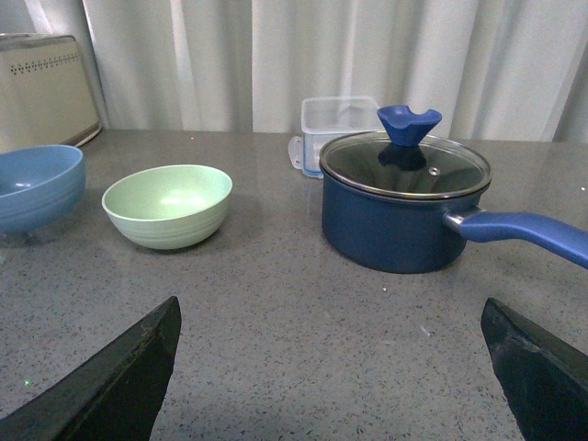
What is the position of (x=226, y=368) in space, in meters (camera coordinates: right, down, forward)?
(-0.048, 0.102, 0.257)

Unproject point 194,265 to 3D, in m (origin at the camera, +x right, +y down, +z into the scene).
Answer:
(-0.099, 0.040, 0.361)

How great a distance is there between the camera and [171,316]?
9.3 cm

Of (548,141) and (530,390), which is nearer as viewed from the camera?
(530,390)

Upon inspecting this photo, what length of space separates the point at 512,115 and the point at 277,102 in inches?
17.51

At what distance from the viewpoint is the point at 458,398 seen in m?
0.237

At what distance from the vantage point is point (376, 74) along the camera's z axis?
25.96 inches

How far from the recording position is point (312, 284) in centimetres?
33.6

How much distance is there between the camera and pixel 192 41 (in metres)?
0.643

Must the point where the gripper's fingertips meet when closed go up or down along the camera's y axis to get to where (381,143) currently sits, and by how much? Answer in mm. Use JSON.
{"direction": "up", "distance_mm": 110}

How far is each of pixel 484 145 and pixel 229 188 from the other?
516mm

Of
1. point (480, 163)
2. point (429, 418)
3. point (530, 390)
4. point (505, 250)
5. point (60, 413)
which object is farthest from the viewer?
point (505, 250)

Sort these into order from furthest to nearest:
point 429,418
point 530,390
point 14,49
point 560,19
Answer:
point 560,19 > point 14,49 > point 429,418 > point 530,390

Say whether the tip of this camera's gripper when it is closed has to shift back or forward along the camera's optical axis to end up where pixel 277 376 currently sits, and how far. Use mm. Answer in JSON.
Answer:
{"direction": "forward", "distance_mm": 151}

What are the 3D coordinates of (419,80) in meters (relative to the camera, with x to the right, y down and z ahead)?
(0.226, -0.262, 0.660)

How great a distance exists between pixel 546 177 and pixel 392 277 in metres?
0.382

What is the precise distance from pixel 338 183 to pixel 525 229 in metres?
0.149

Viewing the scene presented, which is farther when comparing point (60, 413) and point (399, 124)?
point (399, 124)

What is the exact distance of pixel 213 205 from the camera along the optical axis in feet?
1.158

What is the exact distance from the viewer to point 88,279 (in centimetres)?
34.2

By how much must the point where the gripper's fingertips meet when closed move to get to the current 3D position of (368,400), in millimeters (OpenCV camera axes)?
(40, 91, 136)

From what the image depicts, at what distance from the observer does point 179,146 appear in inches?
26.48

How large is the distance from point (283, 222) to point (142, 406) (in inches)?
13.95

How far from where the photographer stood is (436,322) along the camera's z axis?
11.65 inches

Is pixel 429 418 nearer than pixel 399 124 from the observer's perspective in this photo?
Yes

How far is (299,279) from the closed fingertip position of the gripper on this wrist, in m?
0.243

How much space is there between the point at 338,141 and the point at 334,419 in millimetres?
281
